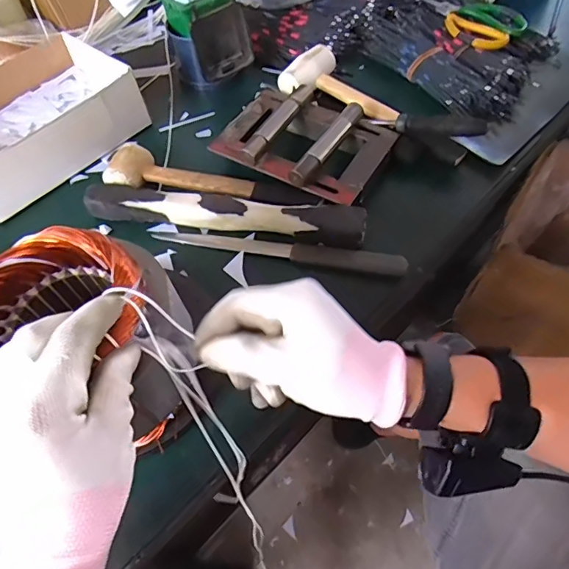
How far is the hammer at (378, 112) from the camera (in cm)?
58.6
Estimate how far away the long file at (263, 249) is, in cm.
51.0
